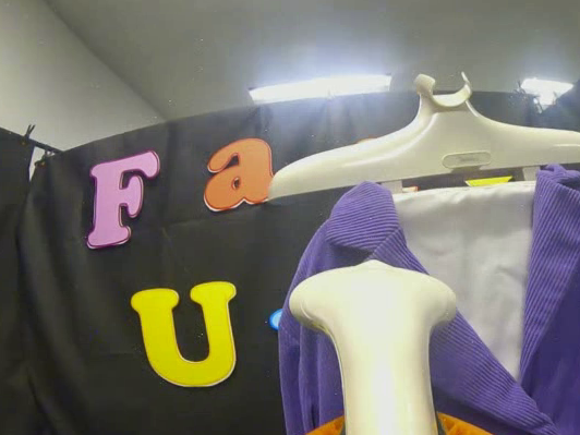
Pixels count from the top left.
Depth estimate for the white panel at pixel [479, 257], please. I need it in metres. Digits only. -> 0.268
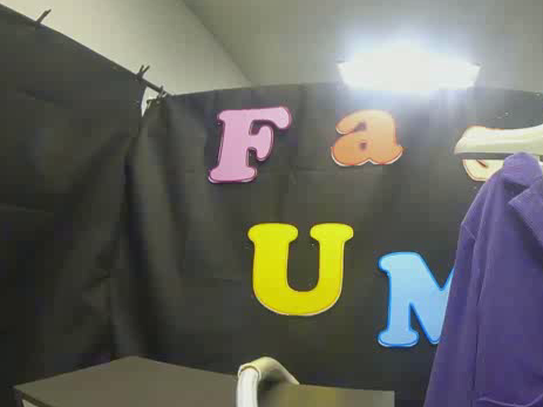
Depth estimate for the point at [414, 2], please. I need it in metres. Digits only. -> 2.236
